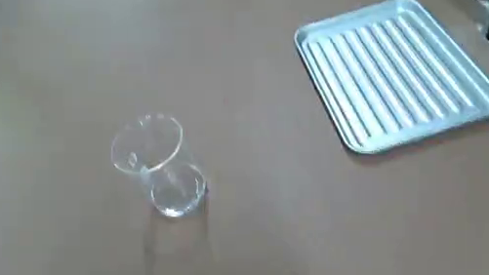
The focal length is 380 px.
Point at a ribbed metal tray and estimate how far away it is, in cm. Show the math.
Position in the image: (396, 84)
Opposite edges: (320, 96), (461, 50)
Size in pixels = √((461 - 320)² + (96 - 50)²) = 148 px
Real size ≈ 20.0 cm
Depth = focal length · real size / size in pixels = 380 · 20.0 / 148 = 51.4 cm
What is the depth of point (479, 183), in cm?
40.2
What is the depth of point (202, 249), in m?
0.415
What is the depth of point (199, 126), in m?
0.524
